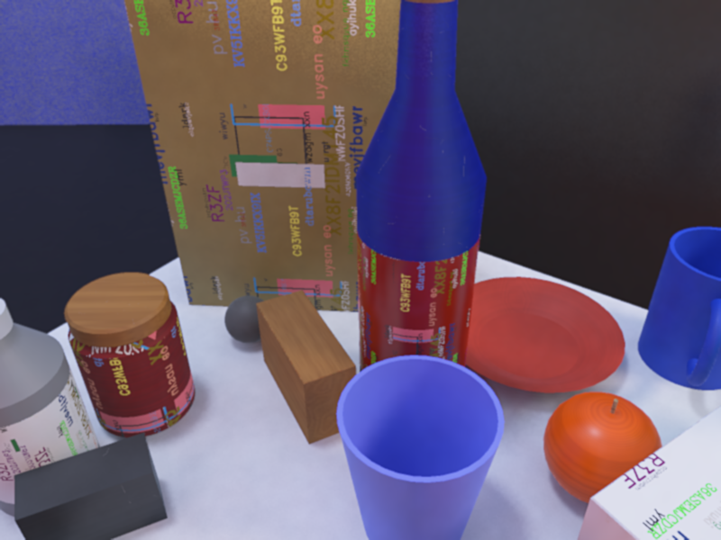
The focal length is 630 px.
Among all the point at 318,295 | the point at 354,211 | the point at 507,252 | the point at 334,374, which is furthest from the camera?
the point at 507,252

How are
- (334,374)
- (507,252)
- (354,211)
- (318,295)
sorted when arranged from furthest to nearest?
(507,252), (318,295), (354,211), (334,374)

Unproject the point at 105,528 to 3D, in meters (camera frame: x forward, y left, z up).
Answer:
(0.374, 0.152, -0.155)

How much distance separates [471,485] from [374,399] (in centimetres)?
8.0

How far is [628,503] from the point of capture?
30.1cm

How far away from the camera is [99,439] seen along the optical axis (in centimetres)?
44.4

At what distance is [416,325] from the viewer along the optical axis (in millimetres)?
384

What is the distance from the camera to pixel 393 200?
0.340 metres

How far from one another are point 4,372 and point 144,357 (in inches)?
3.24

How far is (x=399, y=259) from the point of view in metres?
0.359

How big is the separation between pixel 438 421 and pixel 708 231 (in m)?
0.269

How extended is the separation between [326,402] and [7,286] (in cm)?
175.9

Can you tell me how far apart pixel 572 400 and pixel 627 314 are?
194 millimetres

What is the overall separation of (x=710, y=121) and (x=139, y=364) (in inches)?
25.04

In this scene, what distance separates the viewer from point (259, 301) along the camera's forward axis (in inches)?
20.23

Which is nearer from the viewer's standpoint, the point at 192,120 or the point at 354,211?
the point at 192,120

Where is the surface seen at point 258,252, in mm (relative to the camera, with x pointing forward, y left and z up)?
(530, 87, 15)

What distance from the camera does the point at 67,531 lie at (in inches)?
14.24

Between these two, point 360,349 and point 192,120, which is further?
point 192,120

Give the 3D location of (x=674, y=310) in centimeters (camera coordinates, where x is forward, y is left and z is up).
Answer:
(45.9, -23.0, -3.0)

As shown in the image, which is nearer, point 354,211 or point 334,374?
point 334,374

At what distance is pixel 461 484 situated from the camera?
30.8cm

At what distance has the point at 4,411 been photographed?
0.343 metres
